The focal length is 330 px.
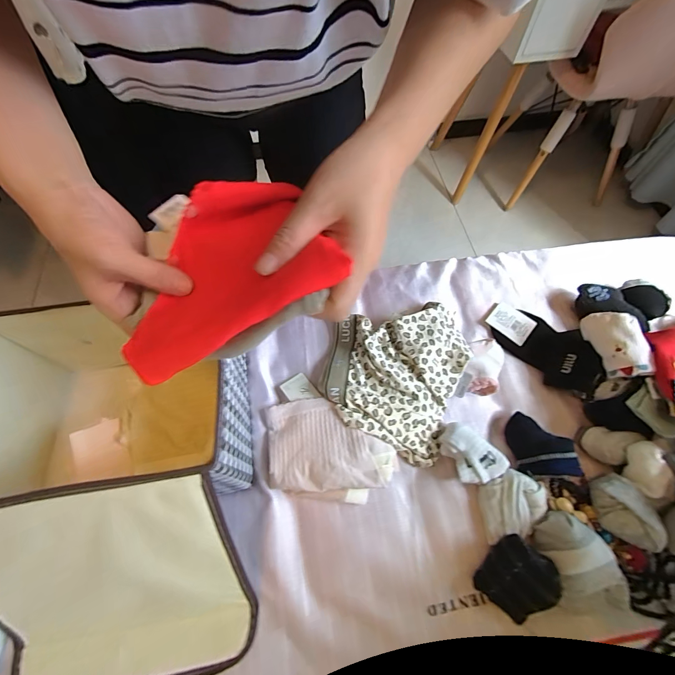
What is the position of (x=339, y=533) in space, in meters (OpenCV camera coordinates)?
(0.003, 0.234, 0.392)

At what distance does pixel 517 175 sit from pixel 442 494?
1.315m

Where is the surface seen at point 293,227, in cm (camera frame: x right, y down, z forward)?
(-2.7, -6.8, 20.1)

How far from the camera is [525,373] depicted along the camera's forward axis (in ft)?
1.554

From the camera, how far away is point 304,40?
0.230 m

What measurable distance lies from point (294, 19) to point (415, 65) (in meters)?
0.085

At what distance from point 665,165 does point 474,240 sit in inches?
27.18

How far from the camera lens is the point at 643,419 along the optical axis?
0.385 meters

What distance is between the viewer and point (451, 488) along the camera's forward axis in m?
0.408

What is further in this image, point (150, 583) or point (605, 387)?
point (605, 387)

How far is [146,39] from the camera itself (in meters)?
0.204

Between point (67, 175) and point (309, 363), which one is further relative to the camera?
point (309, 363)

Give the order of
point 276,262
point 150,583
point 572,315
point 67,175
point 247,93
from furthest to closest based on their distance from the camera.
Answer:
point 572,315
point 150,583
point 247,93
point 67,175
point 276,262

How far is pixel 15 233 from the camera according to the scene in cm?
115.3

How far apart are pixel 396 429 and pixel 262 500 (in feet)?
0.612

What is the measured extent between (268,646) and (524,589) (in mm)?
272

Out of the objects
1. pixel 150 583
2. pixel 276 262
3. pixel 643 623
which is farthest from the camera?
pixel 643 623

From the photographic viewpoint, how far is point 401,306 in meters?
0.523

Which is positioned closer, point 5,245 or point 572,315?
point 572,315

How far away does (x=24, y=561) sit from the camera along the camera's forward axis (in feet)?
0.919

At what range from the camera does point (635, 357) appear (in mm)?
391

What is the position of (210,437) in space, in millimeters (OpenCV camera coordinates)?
(-145, 113, 374)

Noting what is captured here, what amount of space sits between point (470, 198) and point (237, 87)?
1283 mm
